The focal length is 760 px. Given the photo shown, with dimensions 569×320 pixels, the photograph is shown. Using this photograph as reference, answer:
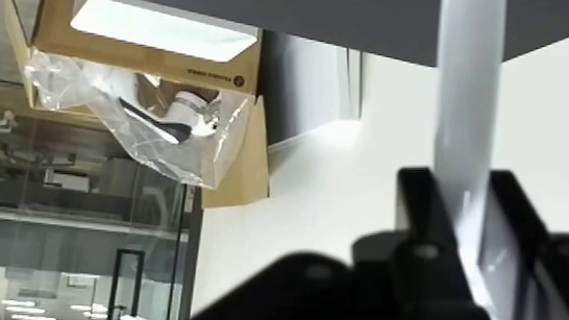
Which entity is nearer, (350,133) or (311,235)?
(350,133)

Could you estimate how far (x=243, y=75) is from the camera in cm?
200.3

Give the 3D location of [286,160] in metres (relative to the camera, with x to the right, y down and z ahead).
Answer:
(0.007, -0.001, 2.292)

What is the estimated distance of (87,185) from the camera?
5.053 metres

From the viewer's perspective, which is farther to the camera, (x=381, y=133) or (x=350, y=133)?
(x=350, y=133)

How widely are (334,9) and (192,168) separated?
188.5 centimetres

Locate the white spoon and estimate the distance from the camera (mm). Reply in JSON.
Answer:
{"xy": [472, 17], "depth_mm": 148}

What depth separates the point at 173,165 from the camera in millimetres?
2477

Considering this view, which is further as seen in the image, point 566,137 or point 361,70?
point 361,70

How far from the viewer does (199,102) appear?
7.400 ft

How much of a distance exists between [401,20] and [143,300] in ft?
12.519

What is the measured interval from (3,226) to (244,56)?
333.9cm

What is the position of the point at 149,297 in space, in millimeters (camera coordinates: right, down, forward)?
(-731, 749, 4243)

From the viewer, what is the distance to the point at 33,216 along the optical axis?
4884 mm

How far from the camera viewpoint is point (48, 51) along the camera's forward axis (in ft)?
5.814

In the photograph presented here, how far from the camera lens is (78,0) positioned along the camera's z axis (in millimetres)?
1531

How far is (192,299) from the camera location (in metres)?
3.605

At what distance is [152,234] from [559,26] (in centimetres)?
473.8
